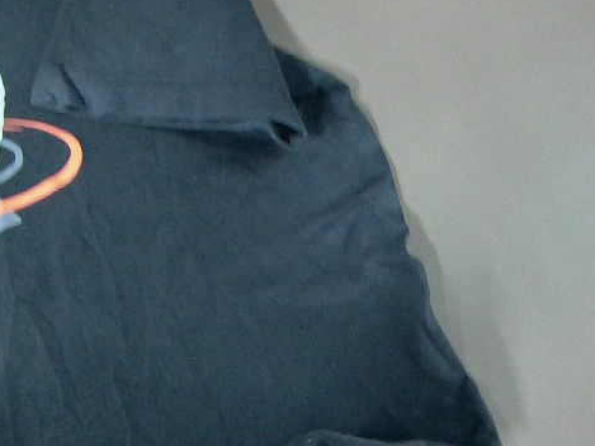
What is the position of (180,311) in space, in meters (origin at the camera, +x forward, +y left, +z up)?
(0.334, 0.067, -0.050)

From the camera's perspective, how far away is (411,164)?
307 mm

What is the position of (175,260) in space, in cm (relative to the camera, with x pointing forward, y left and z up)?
(34.0, 7.1, -2.2)

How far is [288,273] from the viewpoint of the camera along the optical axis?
12.72 inches

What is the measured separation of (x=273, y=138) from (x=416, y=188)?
83 millimetres

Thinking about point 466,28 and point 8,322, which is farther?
point 8,322

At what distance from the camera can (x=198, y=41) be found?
1.116ft

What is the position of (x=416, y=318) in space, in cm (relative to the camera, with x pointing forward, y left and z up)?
(30.4, -6.1, -4.9)

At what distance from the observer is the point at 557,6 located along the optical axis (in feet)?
0.996

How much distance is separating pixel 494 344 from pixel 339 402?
0.273 feet

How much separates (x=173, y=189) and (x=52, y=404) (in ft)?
0.475

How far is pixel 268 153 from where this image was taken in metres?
0.333

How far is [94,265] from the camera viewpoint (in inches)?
13.86

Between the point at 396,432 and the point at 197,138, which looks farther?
the point at 197,138

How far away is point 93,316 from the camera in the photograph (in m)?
0.346

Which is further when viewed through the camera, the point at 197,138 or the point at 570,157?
the point at 197,138

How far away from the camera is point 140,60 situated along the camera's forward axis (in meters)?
0.347

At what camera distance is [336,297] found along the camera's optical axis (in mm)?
314

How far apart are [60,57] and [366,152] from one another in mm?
204

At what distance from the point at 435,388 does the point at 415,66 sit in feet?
0.549

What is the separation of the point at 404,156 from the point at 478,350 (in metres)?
0.105
